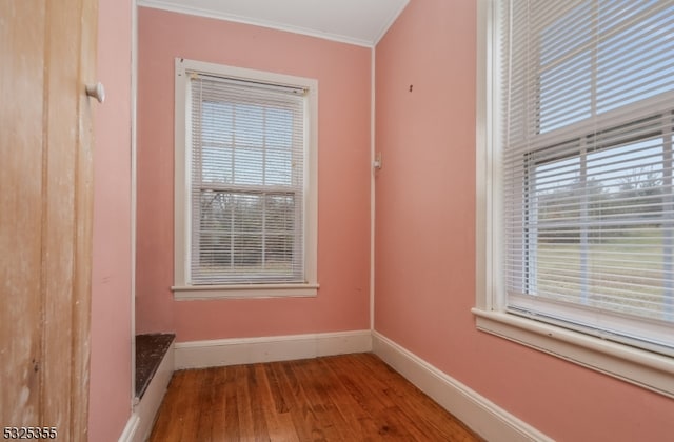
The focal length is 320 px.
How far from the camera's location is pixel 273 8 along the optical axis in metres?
2.41

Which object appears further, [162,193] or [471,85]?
[162,193]

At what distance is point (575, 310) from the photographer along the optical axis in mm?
1259

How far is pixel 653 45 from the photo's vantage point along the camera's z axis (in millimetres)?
1013

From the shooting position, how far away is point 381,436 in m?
1.59

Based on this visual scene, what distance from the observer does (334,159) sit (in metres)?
2.72

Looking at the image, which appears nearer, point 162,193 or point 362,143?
point 162,193

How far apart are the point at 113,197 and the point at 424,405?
6.16 feet

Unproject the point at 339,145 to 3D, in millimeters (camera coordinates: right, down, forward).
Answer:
(22, -634, 2736)

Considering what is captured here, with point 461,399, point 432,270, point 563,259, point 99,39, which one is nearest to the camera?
point 99,39

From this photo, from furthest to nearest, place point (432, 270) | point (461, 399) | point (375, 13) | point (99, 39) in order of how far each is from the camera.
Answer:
point (375, 13) > point (432, 270) > point (461, 399) > point (99, 39)

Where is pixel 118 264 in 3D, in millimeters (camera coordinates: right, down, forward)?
(-851, 170, 1265)

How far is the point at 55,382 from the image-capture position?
2.29 ft

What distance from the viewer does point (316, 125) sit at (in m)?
2.66

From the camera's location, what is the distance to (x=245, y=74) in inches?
99.3

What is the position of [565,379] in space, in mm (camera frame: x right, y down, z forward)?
(861, 598, 1227)

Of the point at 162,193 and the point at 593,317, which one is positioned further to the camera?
the point at 162,193

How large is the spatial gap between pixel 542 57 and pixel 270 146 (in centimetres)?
186

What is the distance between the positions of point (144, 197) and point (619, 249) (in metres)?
2.66

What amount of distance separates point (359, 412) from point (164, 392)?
120 cm

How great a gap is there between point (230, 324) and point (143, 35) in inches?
86.8

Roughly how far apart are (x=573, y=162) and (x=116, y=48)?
1799 millimetres

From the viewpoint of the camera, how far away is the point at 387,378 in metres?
2.22
